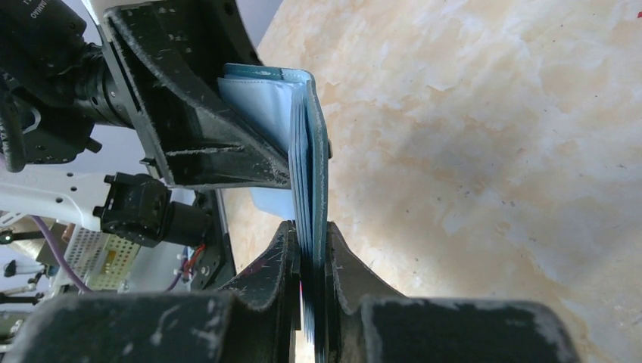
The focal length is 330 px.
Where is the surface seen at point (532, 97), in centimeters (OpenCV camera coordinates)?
(12.5, -5.1, 19.2)

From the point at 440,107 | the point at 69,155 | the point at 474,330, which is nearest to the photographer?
the point at 474,330

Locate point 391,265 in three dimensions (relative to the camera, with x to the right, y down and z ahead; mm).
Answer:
(51, 59, 235)

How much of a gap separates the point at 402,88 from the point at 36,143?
29.4cm

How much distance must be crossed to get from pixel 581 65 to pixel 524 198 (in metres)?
0.079

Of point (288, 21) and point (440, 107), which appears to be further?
point (288, 21)

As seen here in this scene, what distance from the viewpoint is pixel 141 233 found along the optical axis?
43.4 centimetres

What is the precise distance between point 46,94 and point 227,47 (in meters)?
0.133

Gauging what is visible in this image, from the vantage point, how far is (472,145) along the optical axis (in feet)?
0.699

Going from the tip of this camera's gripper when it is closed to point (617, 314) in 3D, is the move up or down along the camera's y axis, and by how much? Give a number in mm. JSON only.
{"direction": "down", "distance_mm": 35}

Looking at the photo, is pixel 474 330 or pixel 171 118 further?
pixel 171 118

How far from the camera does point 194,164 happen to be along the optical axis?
19.8cm

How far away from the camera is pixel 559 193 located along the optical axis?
166mm

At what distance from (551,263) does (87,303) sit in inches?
7.48

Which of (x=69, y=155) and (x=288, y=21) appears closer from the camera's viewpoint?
(x=69, y=155)

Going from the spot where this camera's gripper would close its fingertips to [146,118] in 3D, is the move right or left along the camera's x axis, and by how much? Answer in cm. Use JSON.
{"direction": "left", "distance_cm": 9.2}

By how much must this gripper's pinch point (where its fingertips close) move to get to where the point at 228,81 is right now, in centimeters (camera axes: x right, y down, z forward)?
(-4.4, -7.4, 2.1)

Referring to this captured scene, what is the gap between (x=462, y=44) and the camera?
24.4cm

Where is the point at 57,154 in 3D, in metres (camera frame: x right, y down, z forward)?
(-0.215, -0.024, 0.264)

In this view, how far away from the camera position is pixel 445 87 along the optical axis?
0.804 feet

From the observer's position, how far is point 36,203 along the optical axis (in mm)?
382

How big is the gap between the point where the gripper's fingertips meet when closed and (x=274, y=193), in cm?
4.9

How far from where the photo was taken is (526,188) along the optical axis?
18.0 cm

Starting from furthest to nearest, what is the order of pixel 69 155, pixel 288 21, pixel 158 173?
1. pixel 288 21
2. pixel 69 155
3. pixel 158 173

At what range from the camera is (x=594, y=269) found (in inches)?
5.79

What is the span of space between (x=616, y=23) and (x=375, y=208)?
0.179m

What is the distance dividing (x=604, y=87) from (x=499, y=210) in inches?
3.17
